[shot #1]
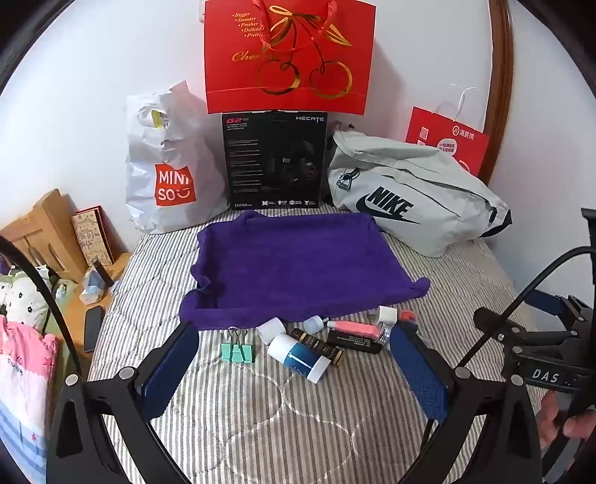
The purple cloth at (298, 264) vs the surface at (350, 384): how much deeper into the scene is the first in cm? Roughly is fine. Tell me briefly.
The gap is 14 cm.
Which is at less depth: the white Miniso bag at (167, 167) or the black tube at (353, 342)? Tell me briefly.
The black tube, by the look of it.
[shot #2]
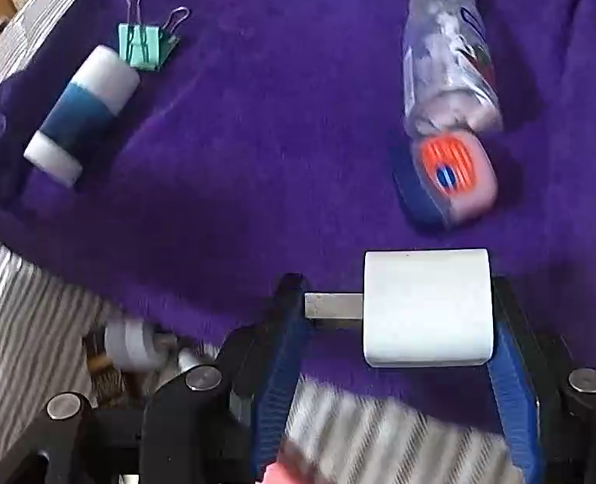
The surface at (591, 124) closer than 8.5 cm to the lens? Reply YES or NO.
NO.
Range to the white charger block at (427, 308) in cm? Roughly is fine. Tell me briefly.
About 10 cm from the camera.
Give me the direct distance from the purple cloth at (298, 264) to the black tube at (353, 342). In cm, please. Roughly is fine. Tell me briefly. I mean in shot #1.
About 17 cm.
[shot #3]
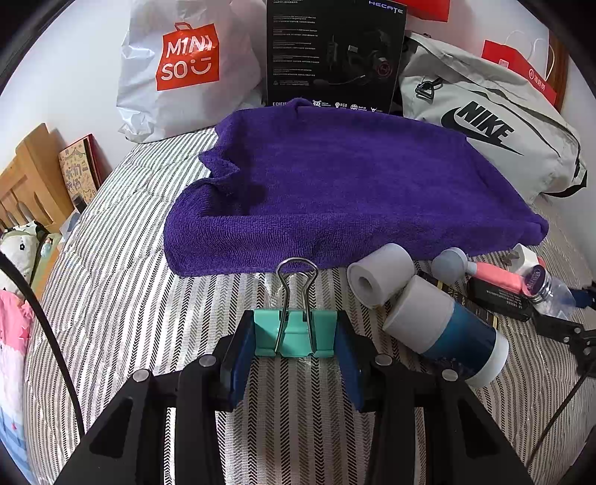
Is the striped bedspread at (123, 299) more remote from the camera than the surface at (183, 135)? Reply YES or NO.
NO.
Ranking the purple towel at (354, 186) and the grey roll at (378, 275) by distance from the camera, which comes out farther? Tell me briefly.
It would be the purple towel.
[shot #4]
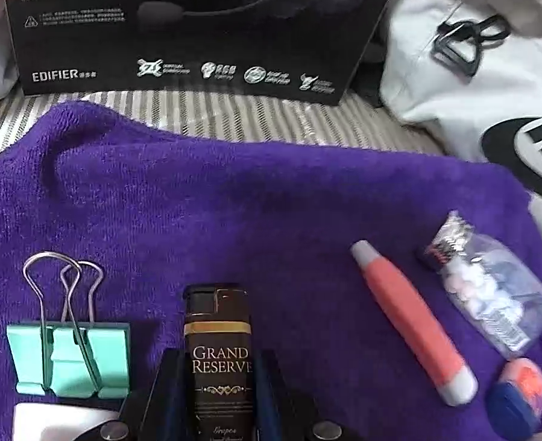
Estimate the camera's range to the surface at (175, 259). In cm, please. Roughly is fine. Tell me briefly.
14 cm or so.
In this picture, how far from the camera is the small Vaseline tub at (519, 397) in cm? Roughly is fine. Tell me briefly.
Close to 13 cm.
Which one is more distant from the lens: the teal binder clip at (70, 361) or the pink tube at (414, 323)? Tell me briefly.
The pink tube, I'd say.
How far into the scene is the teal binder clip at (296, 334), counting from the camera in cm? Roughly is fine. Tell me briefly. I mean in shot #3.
Roughly 11 cm from the viewpoint.
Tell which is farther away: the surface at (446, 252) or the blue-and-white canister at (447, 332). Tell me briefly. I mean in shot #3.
I'd go with the surface at (446, 252).
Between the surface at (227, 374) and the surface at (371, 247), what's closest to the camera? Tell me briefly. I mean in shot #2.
That would be the surface at (227, 374).
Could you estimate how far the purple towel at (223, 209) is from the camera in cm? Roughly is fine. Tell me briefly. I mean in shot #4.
The camera is 15 cm from the purple towel at (223, 209).
